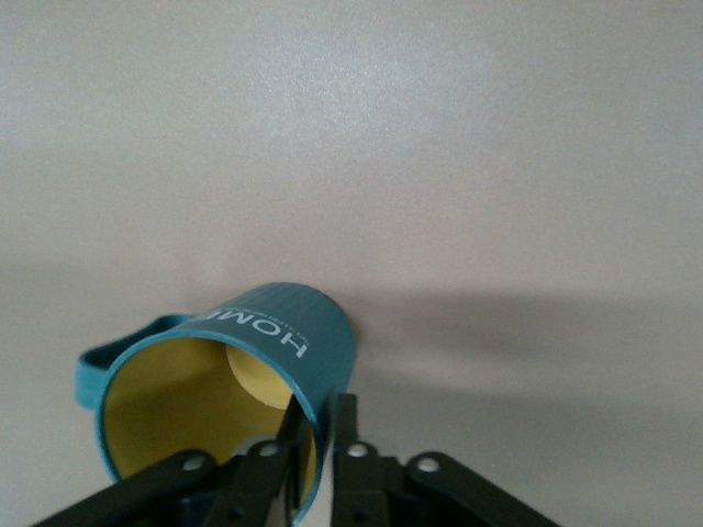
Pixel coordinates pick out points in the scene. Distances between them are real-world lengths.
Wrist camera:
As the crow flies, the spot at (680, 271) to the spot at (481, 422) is 12.3 cm.
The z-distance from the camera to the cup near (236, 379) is 22.9 cm.
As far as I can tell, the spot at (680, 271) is 20.3 cm from the camera.
